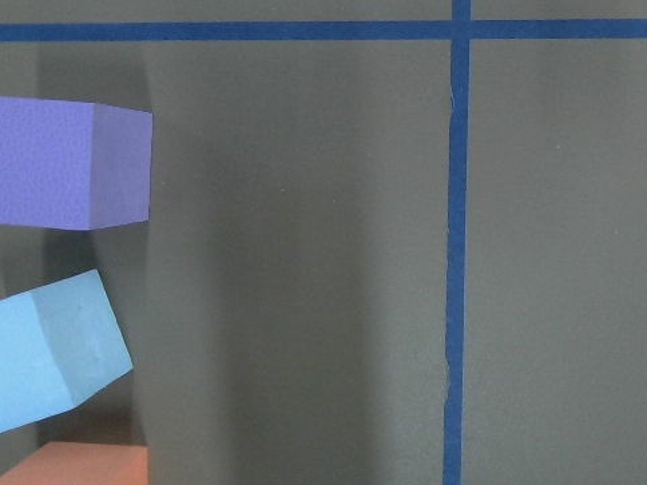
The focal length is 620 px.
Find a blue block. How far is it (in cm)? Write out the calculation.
Pixel: (42, 356)
Edges: (15, 296), (55, 415)
Span in pixels = √((55 − 15)² + (415 − 296)²) = 126 px
True span ≈ 6.1 cm
Depth = focal length × true span / span in pixels = 620 × 6.1 / 126 = 30.0 cm
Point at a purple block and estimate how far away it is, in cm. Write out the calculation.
Pixel: (60, 162)
Edges: (55, 229), (64, 100)
Span in pixels = √((64 − 55)² + (229 − 100)²) = 129 px
True span ≈ 6.1 cm
Depth = focal length × true span / span in pixels = 620 × 6.1 / 129 = 29.3 cm
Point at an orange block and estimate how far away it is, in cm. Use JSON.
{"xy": [63, 482], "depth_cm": 31.9}
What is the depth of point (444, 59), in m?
0.33
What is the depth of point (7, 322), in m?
0.30
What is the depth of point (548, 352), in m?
0.34
